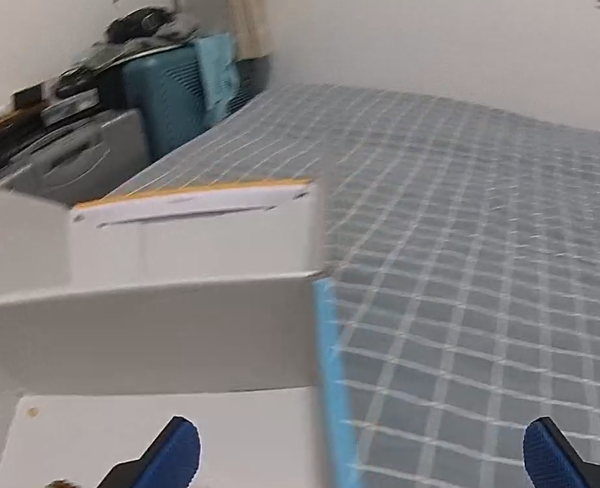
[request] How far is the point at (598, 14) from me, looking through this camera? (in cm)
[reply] About 73.4 centimeters
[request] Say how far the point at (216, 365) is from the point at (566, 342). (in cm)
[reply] About 35.5 centimeters
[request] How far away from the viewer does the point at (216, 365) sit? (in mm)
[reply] About 312 millimeters
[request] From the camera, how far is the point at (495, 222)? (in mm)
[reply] About 590 millimeters
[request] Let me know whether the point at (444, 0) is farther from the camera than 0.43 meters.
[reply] Yes
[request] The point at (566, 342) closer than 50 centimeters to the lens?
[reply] Yes
